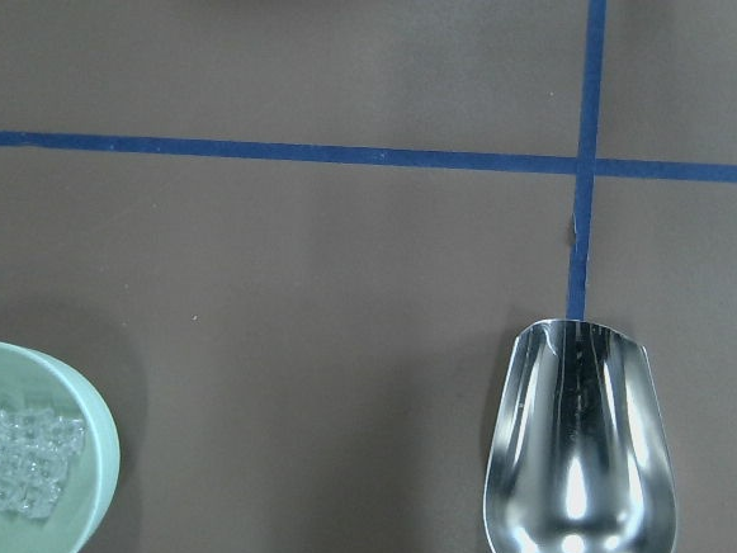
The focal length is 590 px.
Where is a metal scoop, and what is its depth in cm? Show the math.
Position in the image: (580, 523)
Endpoints: (489, 464), (669, 464)
Span in pixels = 669 - 489 = 180 px
Actual span ≈ 9.4 cm
Distance from the camera = focal length × actual span / span in pixels = 590 × 9.4 / 180 = 30.8 cm
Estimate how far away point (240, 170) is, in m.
0.357
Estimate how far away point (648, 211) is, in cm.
33.5
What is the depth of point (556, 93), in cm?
34.2
